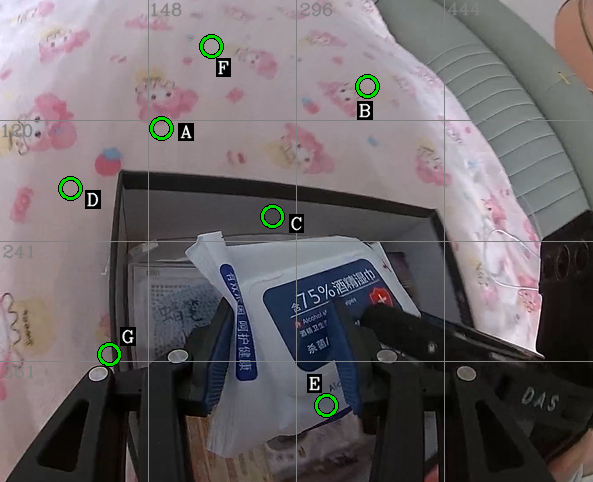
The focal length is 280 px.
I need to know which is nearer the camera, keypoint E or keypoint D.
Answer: Keypoint E is the nearer one.
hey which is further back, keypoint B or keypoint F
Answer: Keypoint B is further away.
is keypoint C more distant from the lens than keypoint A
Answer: nope
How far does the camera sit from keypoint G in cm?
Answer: 15.2 cm, roughly.
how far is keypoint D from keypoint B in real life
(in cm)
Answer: About 48.1 cm, straight-line.
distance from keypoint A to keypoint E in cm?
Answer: Roughly 28.2 cm in a straight line.
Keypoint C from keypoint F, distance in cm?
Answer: The distance is about 33.8 cm.
